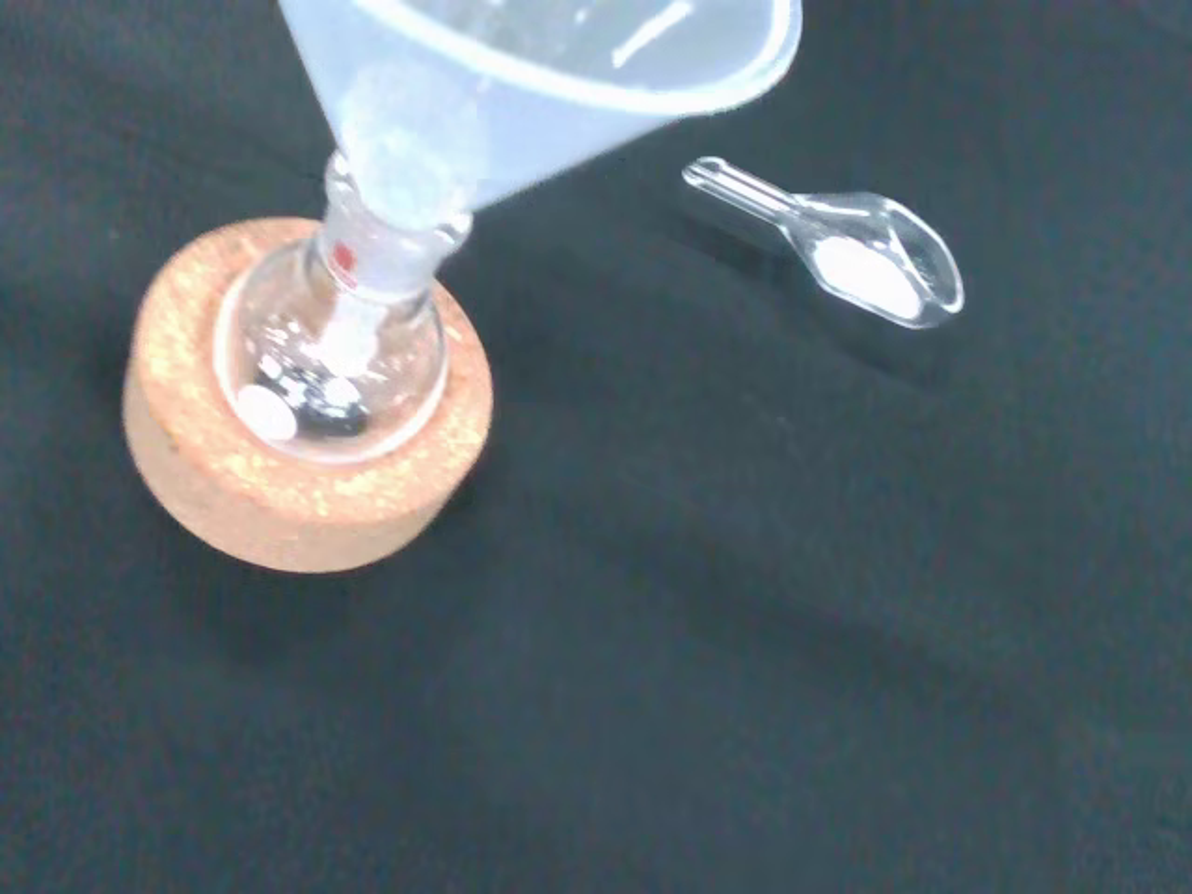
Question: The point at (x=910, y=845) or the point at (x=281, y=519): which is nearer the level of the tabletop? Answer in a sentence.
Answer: The point at (x=910, y=845) is lower.

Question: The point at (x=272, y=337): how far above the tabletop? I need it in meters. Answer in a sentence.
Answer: Its height is 0.043 m.

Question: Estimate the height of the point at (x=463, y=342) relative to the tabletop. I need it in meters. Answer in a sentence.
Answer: It's 0.033 m up.

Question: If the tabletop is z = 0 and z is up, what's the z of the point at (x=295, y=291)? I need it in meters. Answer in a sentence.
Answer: It's 0.053 m up.

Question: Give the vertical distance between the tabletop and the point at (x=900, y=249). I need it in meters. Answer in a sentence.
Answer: Its height is 0.016 m.

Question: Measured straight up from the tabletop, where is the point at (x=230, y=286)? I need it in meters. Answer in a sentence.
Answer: Its height is 0.036 m.

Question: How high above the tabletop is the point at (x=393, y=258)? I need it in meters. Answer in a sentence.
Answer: It's 0.081 m up.

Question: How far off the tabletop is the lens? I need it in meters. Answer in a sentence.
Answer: The camera is at 0.251 m.

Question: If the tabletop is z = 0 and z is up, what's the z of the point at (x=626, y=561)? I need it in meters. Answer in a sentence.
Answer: Its height is 0.000 m.

